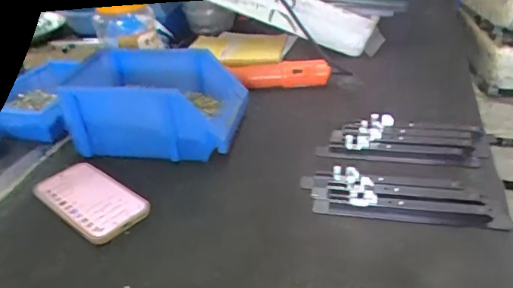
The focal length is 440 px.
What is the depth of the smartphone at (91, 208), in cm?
54.5
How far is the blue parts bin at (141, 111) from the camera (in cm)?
65.0
